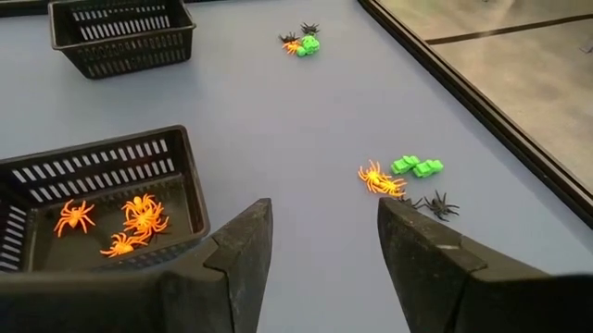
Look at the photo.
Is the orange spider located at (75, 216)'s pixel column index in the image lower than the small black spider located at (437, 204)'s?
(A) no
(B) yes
B
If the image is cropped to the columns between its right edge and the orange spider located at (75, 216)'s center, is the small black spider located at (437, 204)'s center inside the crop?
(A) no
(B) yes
B
